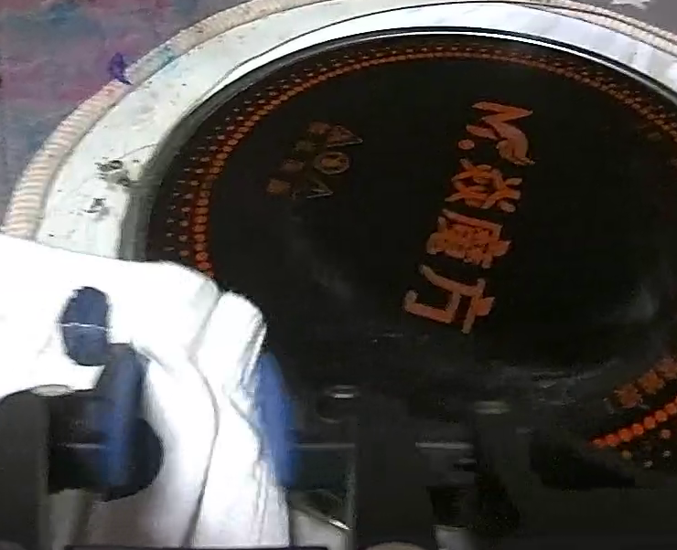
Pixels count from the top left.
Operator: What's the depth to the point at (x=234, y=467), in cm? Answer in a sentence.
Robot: From the look of it, the point at (x=234, y=467) is 13.2 cm from the camera.
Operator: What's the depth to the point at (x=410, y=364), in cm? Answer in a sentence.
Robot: From the look of it, the point at (x=410, y=364) is 18.1 cm from the camera.
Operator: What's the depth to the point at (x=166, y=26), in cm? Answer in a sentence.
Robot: From the look of it, the point at (x=166, y=26) is 31.2 cm from the camera.
